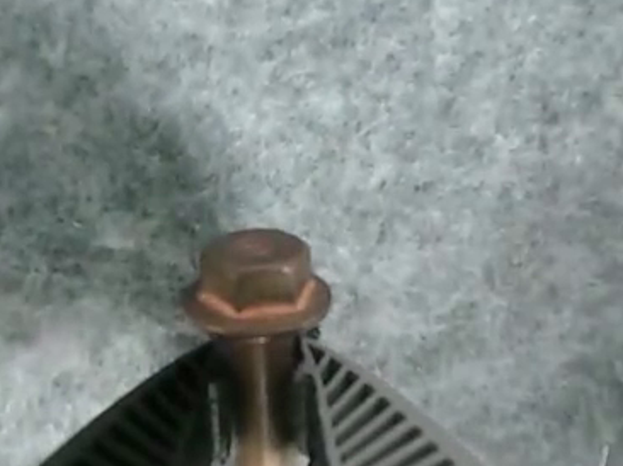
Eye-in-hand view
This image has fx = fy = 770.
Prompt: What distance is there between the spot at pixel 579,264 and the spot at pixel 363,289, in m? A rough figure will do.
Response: They're about 0.04 metres apart.

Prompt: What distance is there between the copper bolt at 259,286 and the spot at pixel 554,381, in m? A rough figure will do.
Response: They're about 0.07 metres apart.

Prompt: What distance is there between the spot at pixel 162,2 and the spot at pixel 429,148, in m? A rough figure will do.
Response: They're about 0.05 metres apart.

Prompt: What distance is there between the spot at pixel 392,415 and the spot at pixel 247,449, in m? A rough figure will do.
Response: They're about 0.03 metres apart.

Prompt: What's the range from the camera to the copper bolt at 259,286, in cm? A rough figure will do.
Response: 11 centimetres.

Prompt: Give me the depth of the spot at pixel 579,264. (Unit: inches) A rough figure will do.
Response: I'd say 6 inches.

